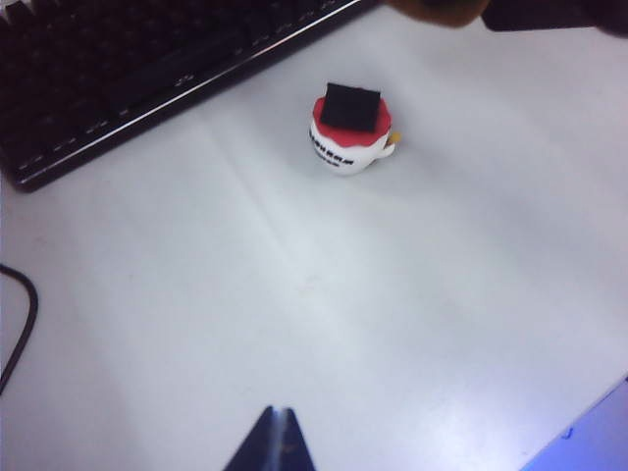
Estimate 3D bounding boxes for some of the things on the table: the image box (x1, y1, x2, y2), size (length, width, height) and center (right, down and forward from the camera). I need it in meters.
1. red and white cup: [310, 97, 395, 176], [0.058, 0.032, 0.046], [0.026, -0.059, 0.308] m

